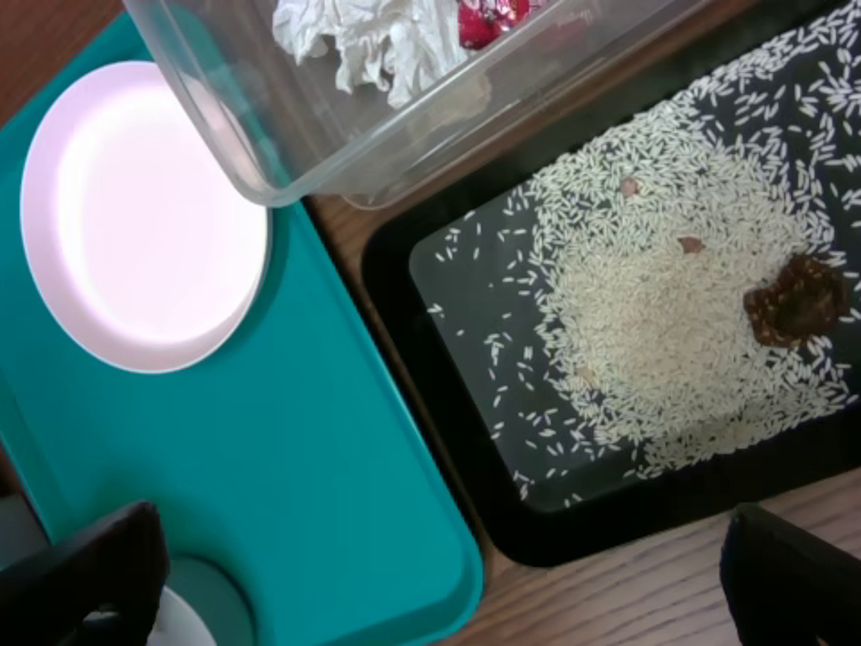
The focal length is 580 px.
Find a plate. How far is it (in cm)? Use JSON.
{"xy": [146, 235], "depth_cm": 36.9}
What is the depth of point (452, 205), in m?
0.311
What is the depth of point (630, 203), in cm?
28.3
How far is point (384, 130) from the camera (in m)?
0.208
